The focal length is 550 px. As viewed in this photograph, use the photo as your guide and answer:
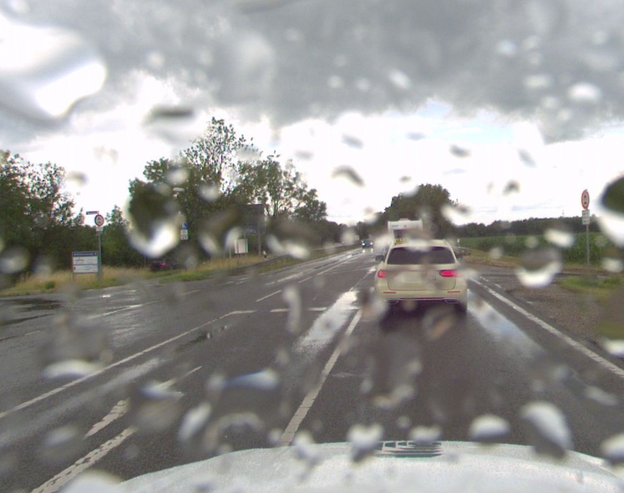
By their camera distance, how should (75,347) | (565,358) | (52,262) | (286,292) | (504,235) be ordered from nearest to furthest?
(565,358) < (75,347) < (286,292) < (52,262) < (504,235)

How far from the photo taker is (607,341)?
24.9 ft

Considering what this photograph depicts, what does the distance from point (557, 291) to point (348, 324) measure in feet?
24.7

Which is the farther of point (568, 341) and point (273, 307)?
point (273, 307)

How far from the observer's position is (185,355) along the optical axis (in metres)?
8.09

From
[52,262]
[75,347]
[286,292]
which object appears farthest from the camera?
[52,262]

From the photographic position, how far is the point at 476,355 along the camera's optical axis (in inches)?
278

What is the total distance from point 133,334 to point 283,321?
111 inches

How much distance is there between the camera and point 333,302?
13481mm

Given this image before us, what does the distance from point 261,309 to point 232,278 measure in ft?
47.3

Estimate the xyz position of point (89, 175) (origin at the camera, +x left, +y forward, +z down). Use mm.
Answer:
(10536, 28677, -3467)

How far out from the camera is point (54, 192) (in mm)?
54186

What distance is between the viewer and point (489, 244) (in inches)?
2496

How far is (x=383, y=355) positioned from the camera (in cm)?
991

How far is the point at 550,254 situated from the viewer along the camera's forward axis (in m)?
36.8

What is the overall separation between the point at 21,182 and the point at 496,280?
50897mm

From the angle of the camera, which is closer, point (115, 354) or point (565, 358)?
point (565, 358)

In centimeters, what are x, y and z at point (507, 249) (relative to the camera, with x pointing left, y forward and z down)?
(-2019, 5360, 32)

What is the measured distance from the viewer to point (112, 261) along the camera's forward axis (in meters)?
58.2

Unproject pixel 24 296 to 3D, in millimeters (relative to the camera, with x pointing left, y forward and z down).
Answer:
(13005, 27793, 2280)

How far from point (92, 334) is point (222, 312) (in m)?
2.88

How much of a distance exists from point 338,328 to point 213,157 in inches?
1534

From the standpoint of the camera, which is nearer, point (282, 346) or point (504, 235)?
point (282, 346)
